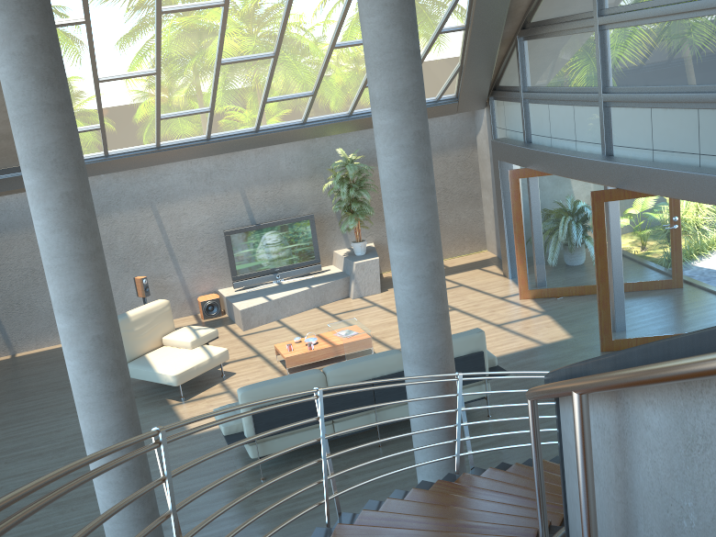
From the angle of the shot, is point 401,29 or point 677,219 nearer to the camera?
point 401,29

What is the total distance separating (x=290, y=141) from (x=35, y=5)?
27.8 feet

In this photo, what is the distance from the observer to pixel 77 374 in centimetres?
512

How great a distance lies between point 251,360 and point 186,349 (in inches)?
38.9

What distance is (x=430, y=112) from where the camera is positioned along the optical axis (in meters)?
13.5

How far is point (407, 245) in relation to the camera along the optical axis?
5.71 metres

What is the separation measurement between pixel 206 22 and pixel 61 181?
5.05m

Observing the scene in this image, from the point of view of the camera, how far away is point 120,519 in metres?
5.35

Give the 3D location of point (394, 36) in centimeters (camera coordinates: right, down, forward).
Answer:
(24, -152, 535)

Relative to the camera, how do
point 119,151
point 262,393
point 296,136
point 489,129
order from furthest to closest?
point 489,129 → point 296,136 → point 119,151 → point 262,393

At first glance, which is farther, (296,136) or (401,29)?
(296,136)

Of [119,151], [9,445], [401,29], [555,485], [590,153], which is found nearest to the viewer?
[401,29]

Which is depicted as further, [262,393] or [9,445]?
[9,445]

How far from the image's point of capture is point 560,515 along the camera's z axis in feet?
15.5

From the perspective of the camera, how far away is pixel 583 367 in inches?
85.1

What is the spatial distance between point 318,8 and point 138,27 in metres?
2.16

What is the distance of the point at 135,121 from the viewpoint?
36.4 ft

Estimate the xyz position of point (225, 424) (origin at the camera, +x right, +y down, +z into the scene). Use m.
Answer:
(-1.31, 1.54, 8.00)

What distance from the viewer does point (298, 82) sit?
37.4ft

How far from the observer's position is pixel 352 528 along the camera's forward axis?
416cm

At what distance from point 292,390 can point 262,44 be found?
4.61m

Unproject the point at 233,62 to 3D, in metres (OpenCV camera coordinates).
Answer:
(-1.58, -2.62, 10.30)

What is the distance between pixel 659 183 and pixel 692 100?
0.89 meters
